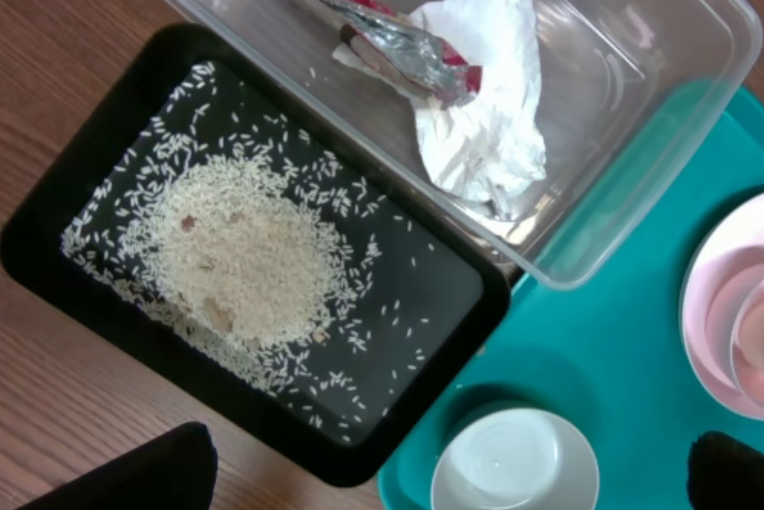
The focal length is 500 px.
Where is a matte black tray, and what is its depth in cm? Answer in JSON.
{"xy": [186, 45], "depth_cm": 31.6}
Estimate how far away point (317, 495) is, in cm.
37.8
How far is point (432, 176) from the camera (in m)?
0.331
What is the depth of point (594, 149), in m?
0.358
